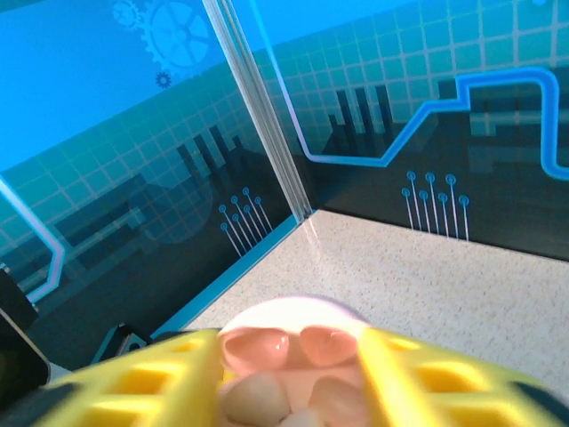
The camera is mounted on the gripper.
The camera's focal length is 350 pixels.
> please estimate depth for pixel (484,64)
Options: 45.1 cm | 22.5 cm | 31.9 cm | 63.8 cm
45.1 cm
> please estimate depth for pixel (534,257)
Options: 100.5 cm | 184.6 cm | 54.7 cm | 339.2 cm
54.7 cm
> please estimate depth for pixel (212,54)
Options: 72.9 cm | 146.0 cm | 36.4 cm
72.9 cm
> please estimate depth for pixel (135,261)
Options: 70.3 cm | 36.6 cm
70.3 cm
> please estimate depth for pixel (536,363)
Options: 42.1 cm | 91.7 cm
42.1 cm
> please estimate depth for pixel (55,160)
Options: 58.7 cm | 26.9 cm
58.7 cm
